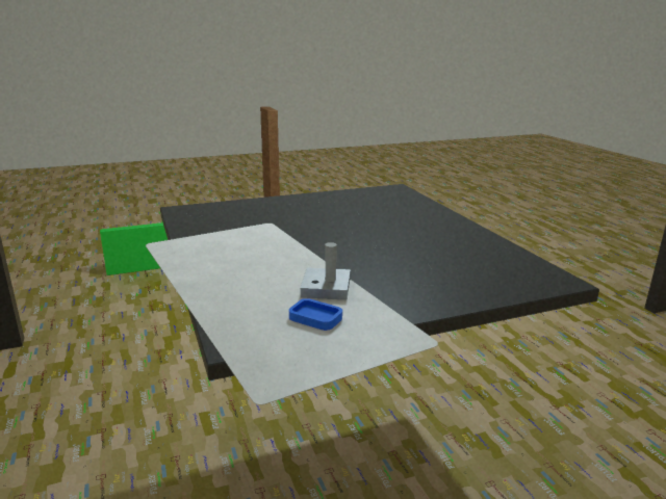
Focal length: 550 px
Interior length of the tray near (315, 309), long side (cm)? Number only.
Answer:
7
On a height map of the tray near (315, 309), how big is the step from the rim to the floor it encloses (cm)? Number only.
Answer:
1
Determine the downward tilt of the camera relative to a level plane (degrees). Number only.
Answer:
22
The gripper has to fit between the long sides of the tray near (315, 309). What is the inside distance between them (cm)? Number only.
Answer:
5
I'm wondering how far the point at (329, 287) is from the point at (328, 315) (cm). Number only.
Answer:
8
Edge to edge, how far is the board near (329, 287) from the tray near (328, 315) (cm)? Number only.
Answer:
3
